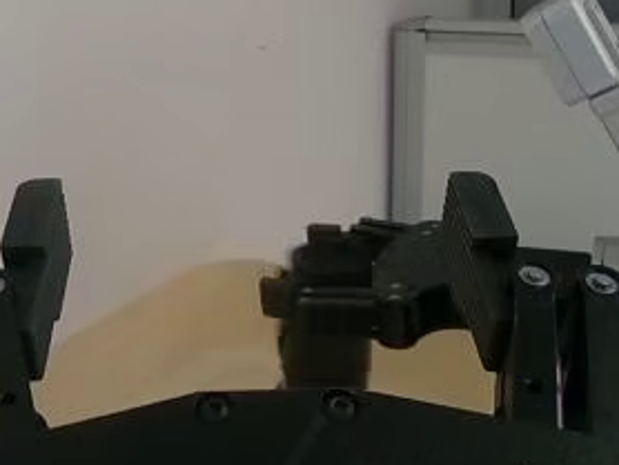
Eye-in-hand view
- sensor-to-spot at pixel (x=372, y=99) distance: 83.1 centimeters.
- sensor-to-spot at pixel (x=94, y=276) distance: 56.7 centimeters.
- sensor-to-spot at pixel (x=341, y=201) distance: 83.4 centimeters.
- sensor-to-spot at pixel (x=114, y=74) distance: 51.5 centimeters.
